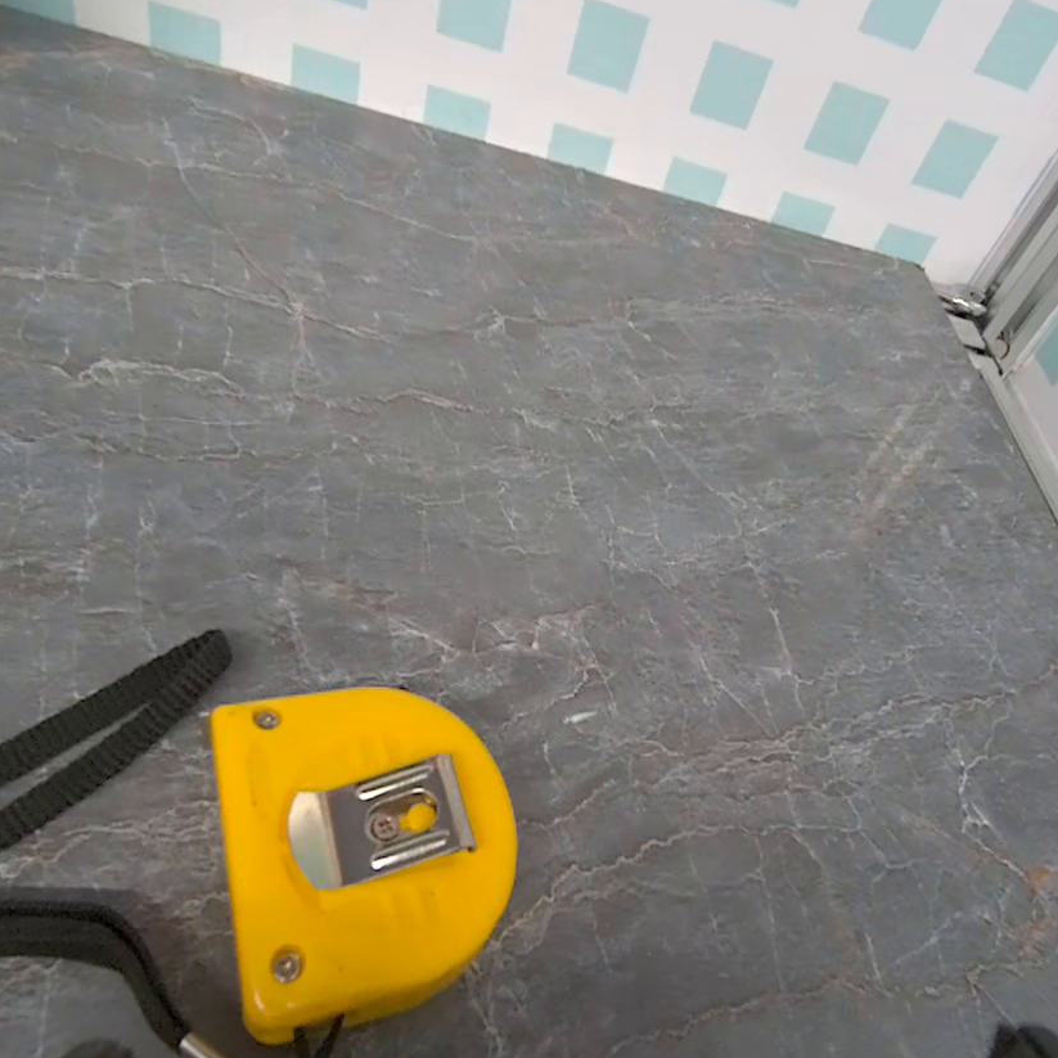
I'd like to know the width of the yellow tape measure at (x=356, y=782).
5.2 cm.
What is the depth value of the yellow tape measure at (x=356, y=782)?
16.4 cm.
